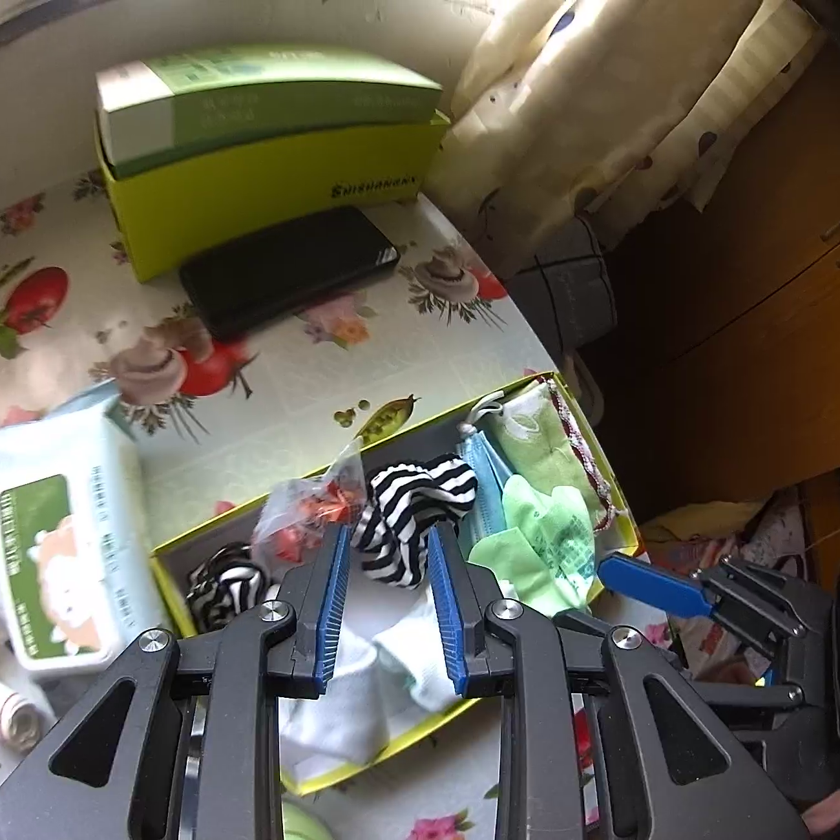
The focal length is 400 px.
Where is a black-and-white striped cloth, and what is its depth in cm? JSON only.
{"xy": [407, 497], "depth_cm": 18.9}
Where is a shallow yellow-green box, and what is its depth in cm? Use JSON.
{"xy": [174, 211], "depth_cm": 20.6}
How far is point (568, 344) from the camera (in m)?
0.619
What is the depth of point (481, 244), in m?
0.436
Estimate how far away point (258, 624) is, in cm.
7.5
